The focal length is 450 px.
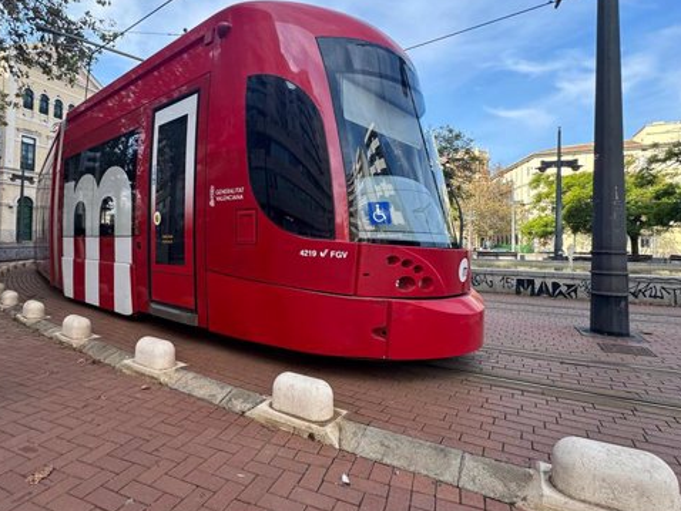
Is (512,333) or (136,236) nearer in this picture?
(136,236)

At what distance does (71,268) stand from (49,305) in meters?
1.04

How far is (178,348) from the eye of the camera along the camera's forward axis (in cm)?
530

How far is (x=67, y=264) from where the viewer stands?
7.69 m

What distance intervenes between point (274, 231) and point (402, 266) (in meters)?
1.24

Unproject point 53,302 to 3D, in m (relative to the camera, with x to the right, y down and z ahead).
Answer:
(-5.66, 0.92, 8.27)

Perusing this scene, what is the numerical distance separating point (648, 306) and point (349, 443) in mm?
10650

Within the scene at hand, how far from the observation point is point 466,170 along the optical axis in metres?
21.7

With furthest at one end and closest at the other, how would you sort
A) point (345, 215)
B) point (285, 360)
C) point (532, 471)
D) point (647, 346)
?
point (647, 346)
point (285, 360)
point (345, 215)
point (532, 471)

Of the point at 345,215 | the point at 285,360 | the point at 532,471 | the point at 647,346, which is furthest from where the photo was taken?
the point at 647,346

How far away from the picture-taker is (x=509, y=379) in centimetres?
476

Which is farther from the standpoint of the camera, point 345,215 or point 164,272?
point 164,272

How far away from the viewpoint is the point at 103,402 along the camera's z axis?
139 inches

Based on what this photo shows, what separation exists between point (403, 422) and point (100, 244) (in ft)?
17.7

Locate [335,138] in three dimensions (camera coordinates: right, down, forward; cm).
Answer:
(-6, -108, 407)

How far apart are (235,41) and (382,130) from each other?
184 centimetres

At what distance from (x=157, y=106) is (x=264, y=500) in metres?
4.90

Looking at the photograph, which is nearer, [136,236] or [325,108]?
[325,108]

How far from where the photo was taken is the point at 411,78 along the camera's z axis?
4.93 metres

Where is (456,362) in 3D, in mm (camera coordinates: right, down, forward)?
(1277, 1192, 5317)

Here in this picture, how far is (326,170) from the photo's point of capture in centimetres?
404

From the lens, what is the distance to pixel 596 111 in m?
7.27

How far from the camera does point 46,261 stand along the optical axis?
9924 mm
